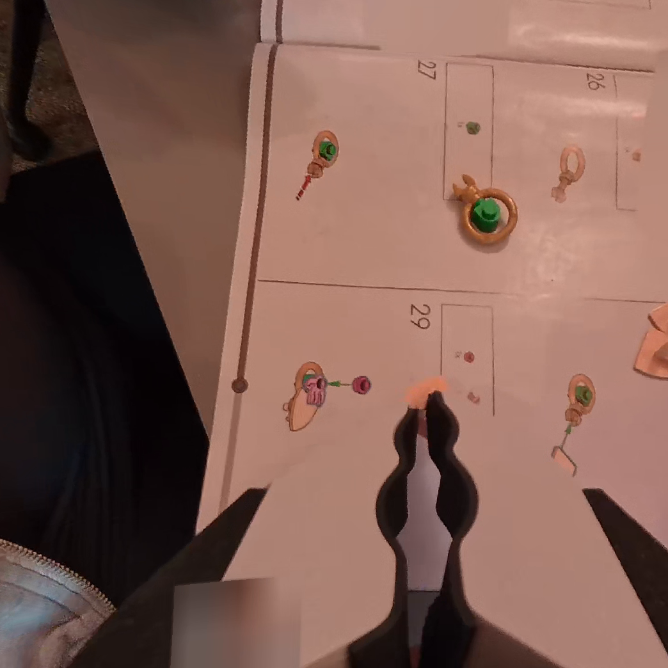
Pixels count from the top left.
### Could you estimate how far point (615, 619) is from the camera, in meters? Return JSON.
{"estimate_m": 0.058}

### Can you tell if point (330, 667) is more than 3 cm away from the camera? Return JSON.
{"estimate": true}

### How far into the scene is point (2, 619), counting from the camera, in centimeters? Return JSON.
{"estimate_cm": 20.2}

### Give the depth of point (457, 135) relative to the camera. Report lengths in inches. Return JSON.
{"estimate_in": 7.9}

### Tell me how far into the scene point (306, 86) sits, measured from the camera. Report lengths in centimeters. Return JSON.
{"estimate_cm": 21.7}

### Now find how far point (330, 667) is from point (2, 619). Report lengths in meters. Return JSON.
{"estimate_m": 0.199}

